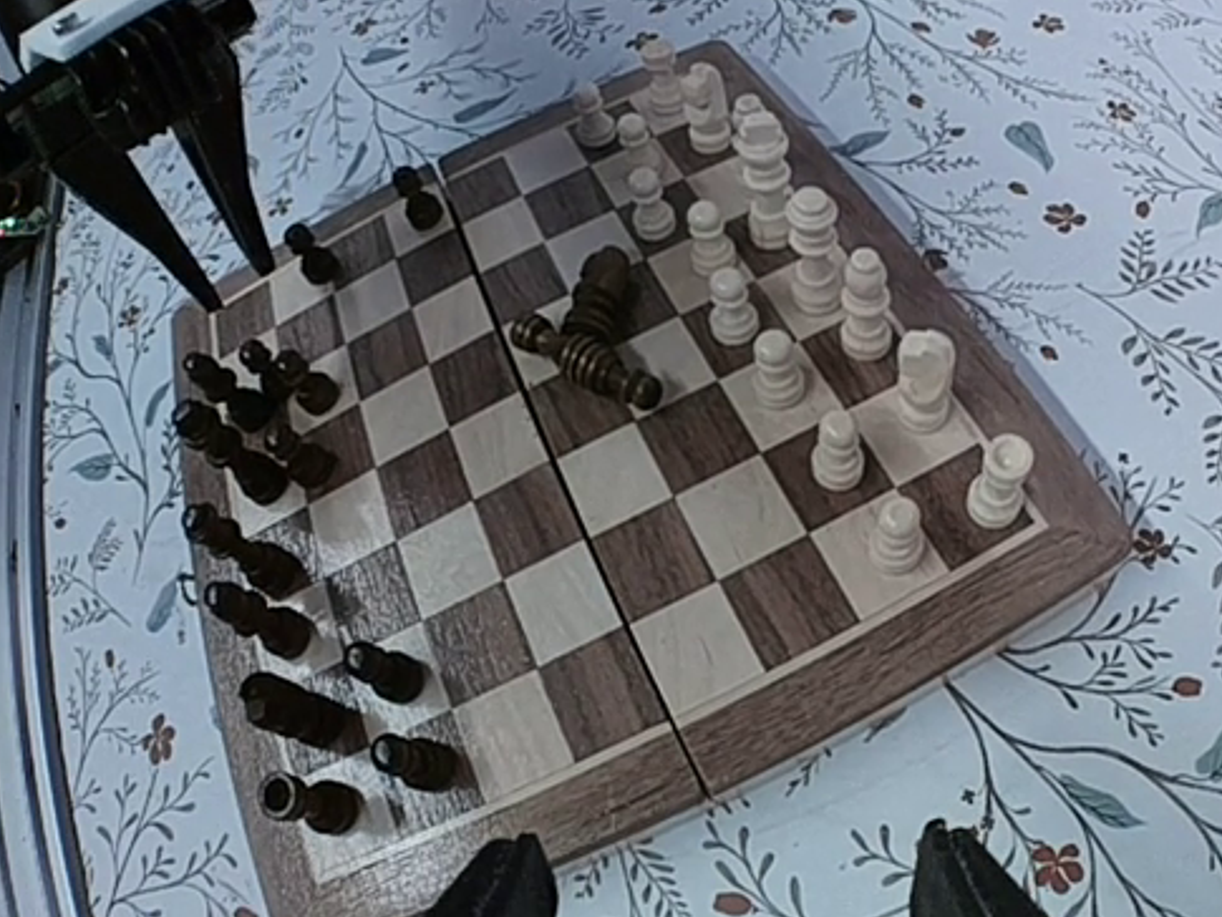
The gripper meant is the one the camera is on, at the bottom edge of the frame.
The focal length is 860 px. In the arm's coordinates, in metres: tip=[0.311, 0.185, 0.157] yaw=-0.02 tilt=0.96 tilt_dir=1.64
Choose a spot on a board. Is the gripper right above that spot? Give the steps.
Board: at (646, 615)
Where the gripper would land: (794, 876)
Gap right in the image ~ -0.037 m
Gap up in the image ~ 0.074 m
Image right, in the arm's axes = (cos(yaw), sin(yaw)) = (cos(-0.02), sin(-0.02)) = (1.000, -0.020)
Image up, in the arm's axes = (-sin(yaw), cos(yaw)) = (0.020, 1.000)
Move = gap right * image right + gap up * image up = -0.037 * (1.000, -0.020) + 0.074 * (0.020, 1.000) = (-0.036, 0.075) m
Goal = tip + move = (0.311, 0.185) + (-0.036, 0.075) = (0.275, 0.260) m
Length of the move = sqrt((-0.036)**2 + 0.075**2) = 0.083 m
Lined up (within 0.02 m)? 0.083 >= 0.02, so no
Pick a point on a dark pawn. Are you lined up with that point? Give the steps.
Dark pawn: at (326, 804)
Where the gripper would land: (794, 876)
Gap right in the image ~ -0.129 m
Gap up in the image ~ 0.014 m
Image right, in the arm's axes = (cos(yaw), sin(yaw)) = (cos(-0.02), sin(-0.02)) = (1.000, -0.020)
Image up, in the arm's axes = (-sin(yaw), cos(yaw)) = (0.020, 1.000)
Move = gap right * image right + gap up * image up = -0.129 * (1.000, -0.020) + 0.014 * (0.020, 1.000) = (-0.129, 0.017) m
Goal = tip + move = (0.311, 0.185) + (-0.129, 0.017) = (0.182, 0.202) m
Length of the move = sqrt((-0.129)**2 + 0.017**2) = 0.130 m
Lined up (within 0.02 m)? 0.130 >= 0.02, so no
